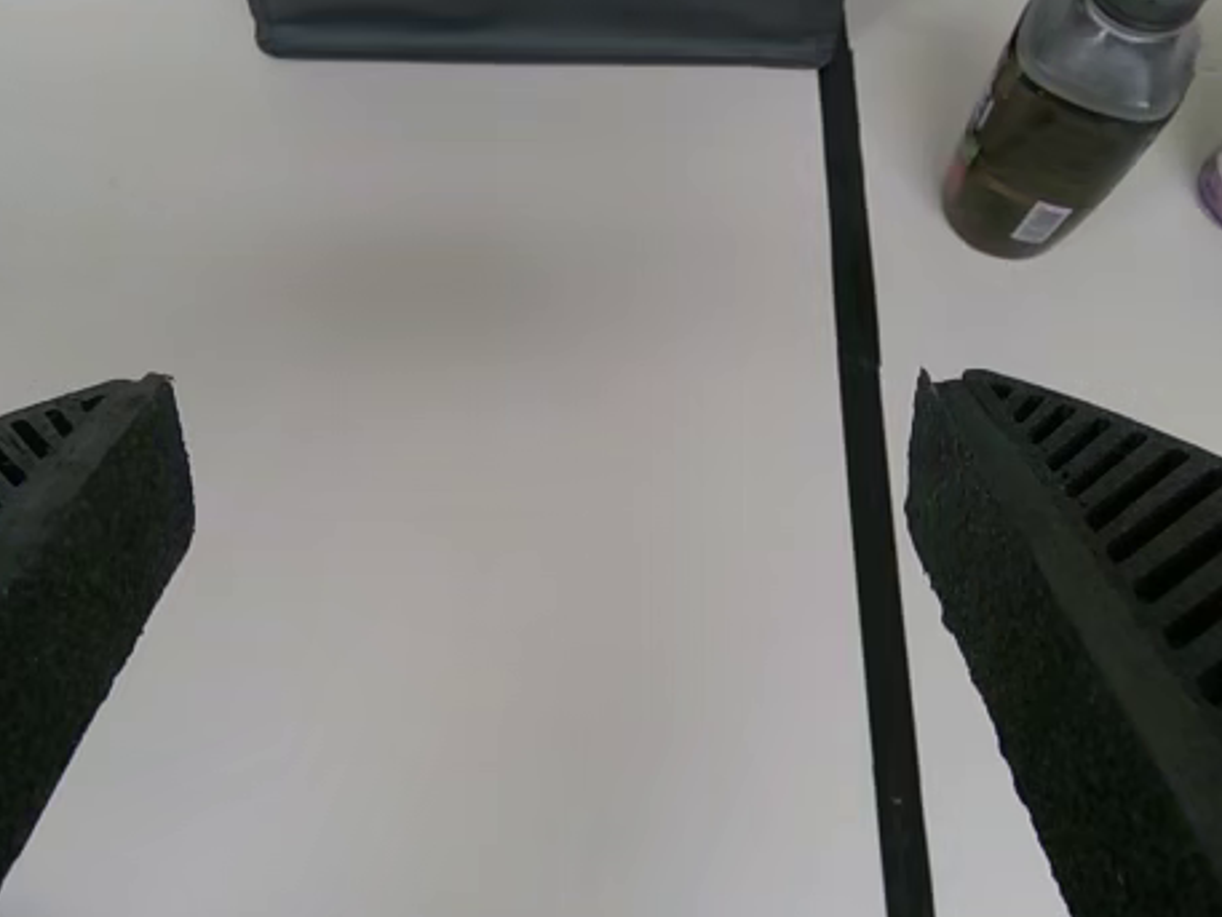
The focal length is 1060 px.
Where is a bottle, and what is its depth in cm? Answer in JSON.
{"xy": [1094, 68], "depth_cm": 37.8}
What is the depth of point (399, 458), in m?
0.45
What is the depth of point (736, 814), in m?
0.39
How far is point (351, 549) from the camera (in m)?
0.43
